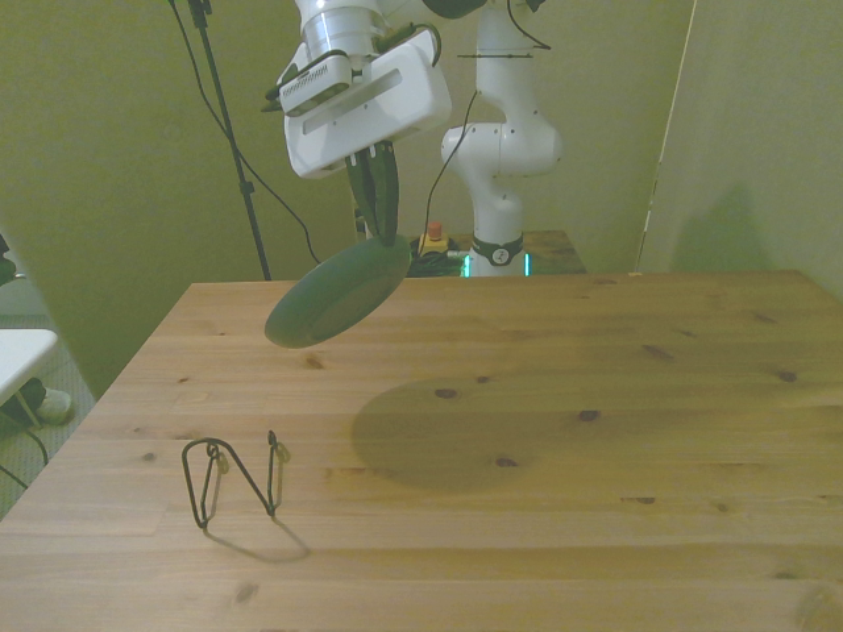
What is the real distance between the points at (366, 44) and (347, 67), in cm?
2.9
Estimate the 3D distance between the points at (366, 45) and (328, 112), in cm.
7.8
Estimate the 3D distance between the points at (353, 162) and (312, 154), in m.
0.054
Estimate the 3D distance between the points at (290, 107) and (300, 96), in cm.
2.2
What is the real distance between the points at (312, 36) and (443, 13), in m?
0.145
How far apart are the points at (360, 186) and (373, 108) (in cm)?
7.7
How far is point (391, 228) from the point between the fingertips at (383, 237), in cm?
1.3
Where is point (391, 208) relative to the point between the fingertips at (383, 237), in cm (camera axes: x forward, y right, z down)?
-0.7, 0.9, -2.9
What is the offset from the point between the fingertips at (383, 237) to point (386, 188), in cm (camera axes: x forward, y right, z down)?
-1.5, 0.4, -4.8
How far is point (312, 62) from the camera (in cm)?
50.5
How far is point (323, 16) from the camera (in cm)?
48.7
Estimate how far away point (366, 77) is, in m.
0.498
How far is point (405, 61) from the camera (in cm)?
47.0
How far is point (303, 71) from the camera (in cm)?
51.7
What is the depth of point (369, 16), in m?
0.498
